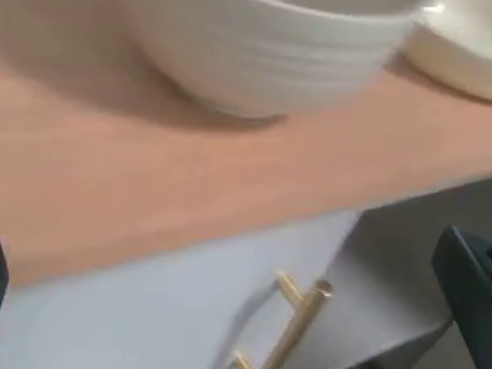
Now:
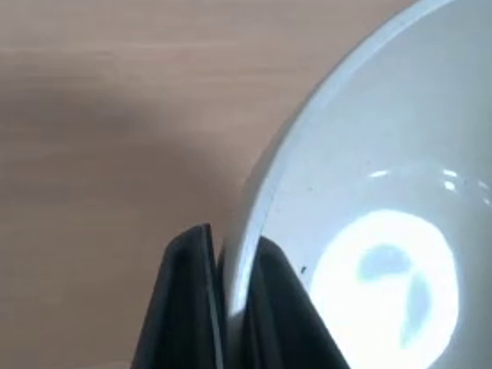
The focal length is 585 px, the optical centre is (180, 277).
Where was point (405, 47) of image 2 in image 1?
out of view
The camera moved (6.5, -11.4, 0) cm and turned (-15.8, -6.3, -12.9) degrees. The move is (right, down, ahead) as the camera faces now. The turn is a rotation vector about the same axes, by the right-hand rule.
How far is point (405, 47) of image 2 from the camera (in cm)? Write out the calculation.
Match in image 1: out of view, so can't triangulate
Depth ≈ 12.3 cm
